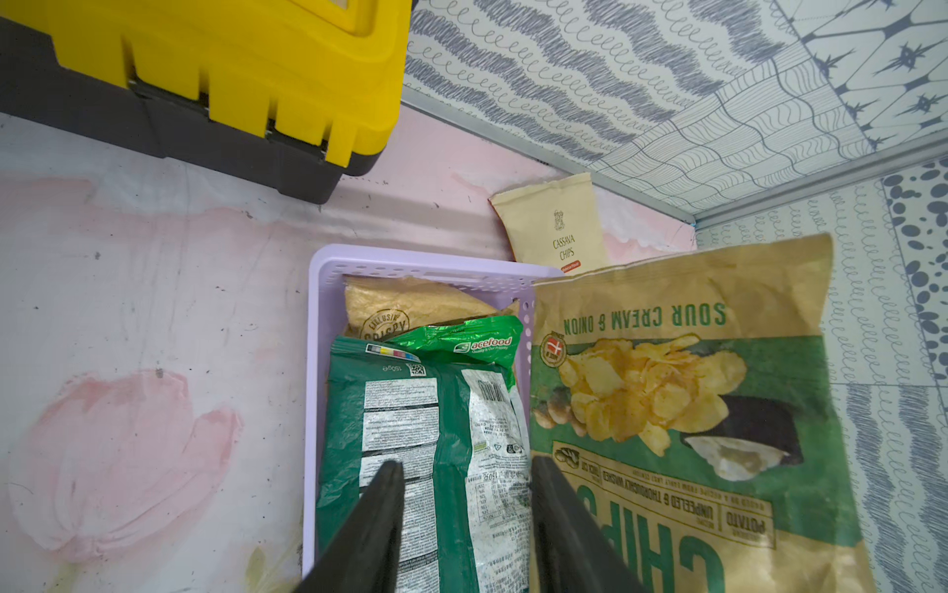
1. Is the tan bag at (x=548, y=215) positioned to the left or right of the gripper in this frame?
Right.
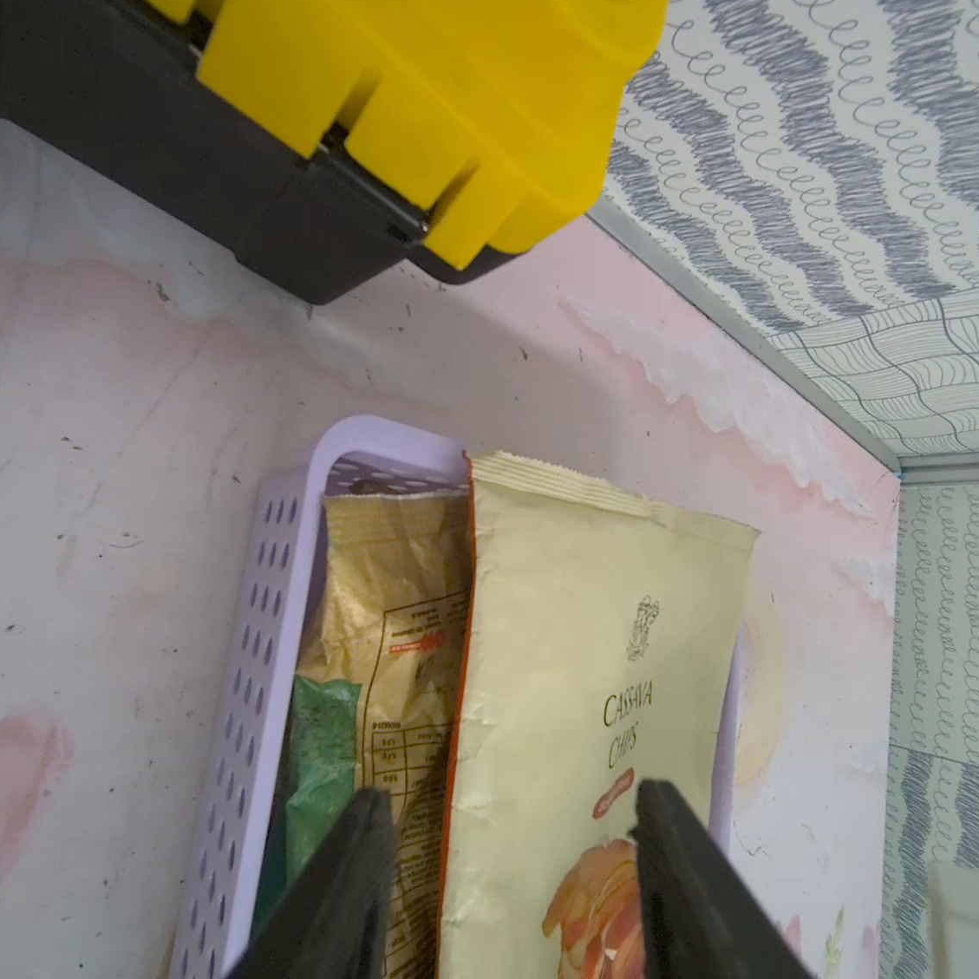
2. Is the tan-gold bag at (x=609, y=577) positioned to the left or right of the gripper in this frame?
Right.
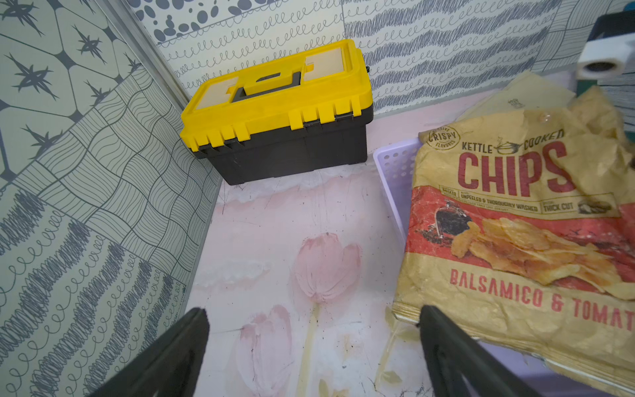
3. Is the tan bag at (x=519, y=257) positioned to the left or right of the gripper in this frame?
Right.
